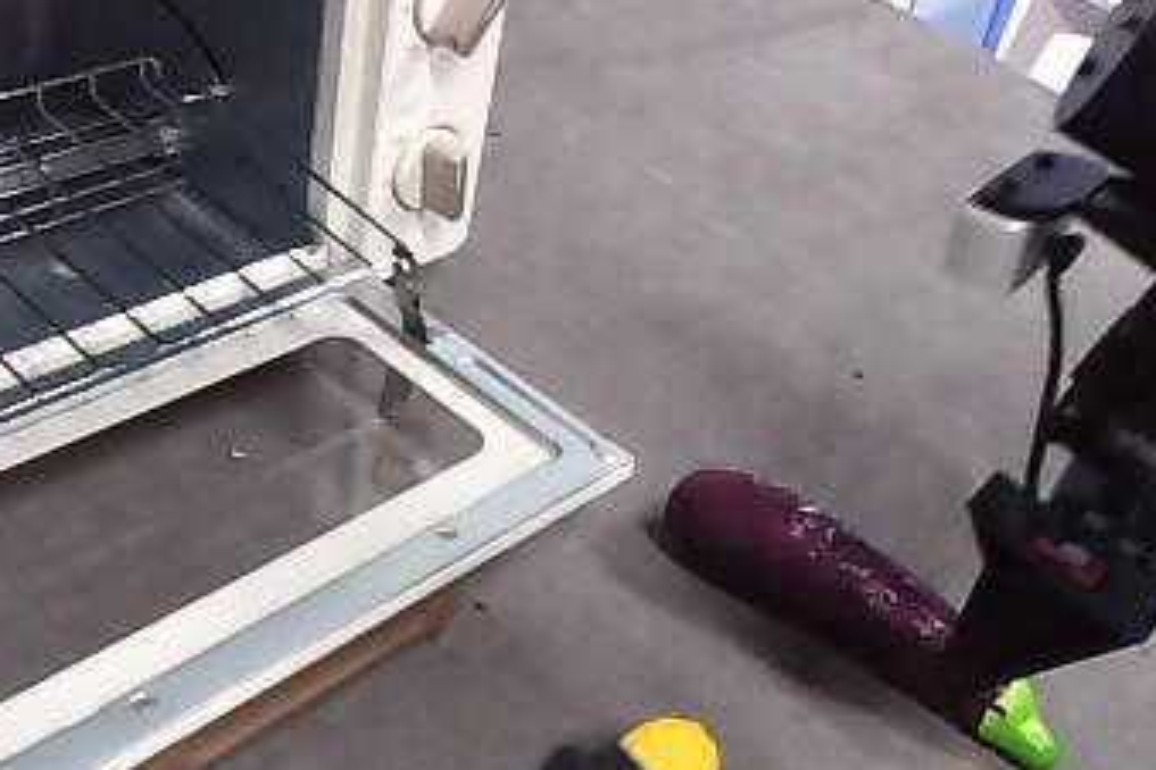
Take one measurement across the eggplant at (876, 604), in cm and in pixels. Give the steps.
Physical size ≈ 3.8 cm
Edge pixels: (847, 655), (899, 567)
Size in pixels = √((899 − 847)² + (655 − 567)²) = 102 px
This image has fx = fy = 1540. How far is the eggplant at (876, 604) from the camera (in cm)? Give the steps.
Depth = focal length × physical size / size in pixels = 1540 × 3.8 / 102 = 57.4 cm
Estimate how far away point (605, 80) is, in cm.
89.3
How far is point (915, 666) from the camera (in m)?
0.559
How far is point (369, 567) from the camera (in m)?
0.507
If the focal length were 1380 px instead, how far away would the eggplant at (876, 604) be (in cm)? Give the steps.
Depth = focal length × physical size / size in pixels = 1380 × 3.8 / 102 = 51.4 cm
